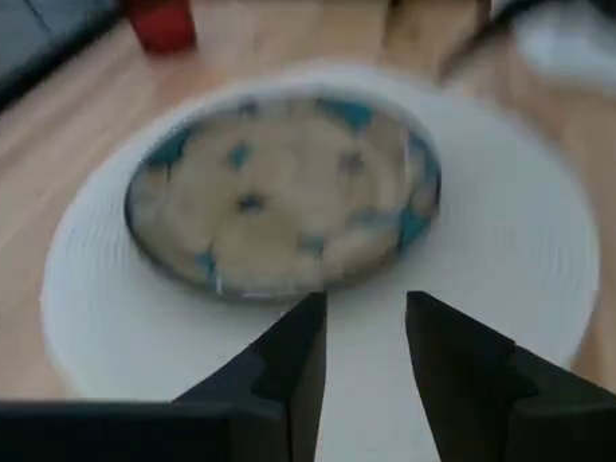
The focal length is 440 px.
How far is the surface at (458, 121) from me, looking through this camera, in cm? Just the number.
36
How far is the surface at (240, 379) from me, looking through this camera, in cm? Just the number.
6
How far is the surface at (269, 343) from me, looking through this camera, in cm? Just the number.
8
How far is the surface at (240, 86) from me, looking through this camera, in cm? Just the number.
44
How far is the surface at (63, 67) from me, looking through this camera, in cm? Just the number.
51
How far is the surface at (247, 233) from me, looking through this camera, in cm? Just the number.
28
